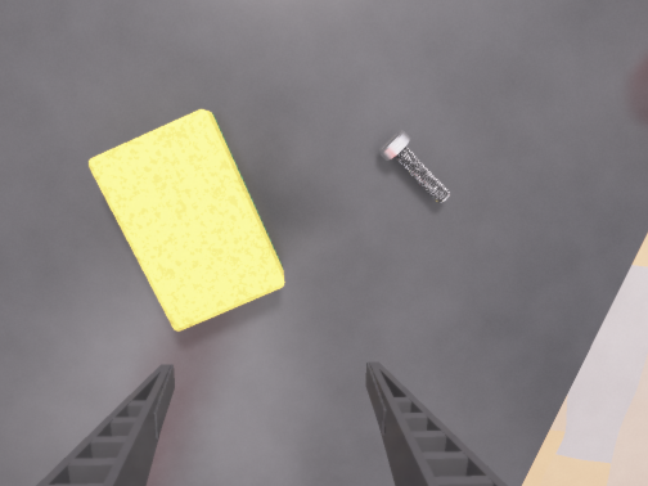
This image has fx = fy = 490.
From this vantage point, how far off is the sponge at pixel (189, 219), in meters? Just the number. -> 0.212
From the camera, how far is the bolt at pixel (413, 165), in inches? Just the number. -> 9.2
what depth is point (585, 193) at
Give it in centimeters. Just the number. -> 25.9
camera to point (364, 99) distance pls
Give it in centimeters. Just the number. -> 23.6
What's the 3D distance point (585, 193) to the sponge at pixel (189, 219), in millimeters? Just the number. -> 197
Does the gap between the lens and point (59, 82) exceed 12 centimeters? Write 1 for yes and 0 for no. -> 1
